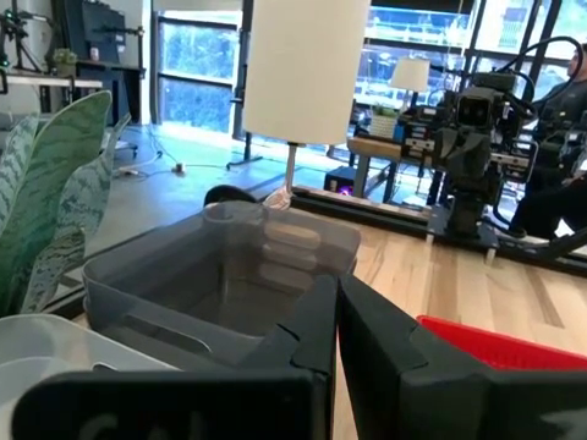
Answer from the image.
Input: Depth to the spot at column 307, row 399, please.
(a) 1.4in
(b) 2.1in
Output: a
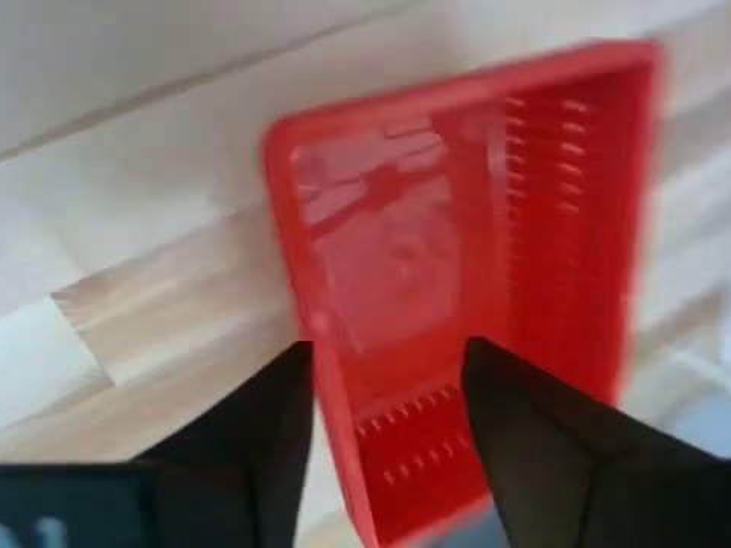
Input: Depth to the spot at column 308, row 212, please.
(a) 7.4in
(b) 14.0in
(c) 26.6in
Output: a
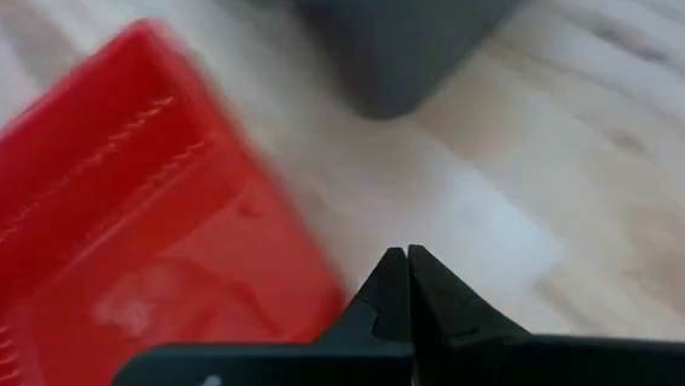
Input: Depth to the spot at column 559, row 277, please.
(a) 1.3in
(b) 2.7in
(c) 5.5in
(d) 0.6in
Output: c
